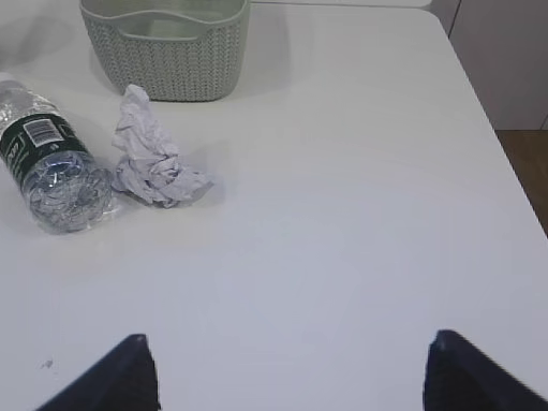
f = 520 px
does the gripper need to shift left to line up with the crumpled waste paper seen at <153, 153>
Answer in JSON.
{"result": true}
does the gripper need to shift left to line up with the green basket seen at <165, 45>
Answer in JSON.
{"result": true}
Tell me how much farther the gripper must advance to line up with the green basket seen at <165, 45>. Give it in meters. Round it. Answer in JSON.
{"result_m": 0.40}
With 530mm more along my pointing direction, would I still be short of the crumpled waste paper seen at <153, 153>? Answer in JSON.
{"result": false}
